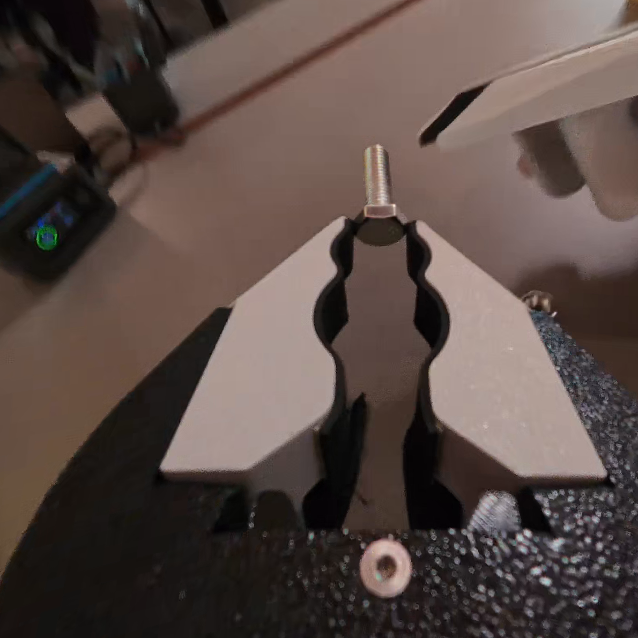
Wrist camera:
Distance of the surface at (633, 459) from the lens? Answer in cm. About 6.2 centimeters
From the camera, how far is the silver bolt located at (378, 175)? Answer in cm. About 14.6 centimeters
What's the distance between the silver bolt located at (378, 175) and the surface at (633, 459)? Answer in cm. About 11.4 centimeters
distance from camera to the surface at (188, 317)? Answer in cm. About 26.7 centimeters
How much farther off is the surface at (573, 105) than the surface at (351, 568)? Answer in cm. About 6.0 centimeters
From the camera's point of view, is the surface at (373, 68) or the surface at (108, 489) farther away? The surface at (373, 68)
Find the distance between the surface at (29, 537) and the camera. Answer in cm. About 6.5 centimeters
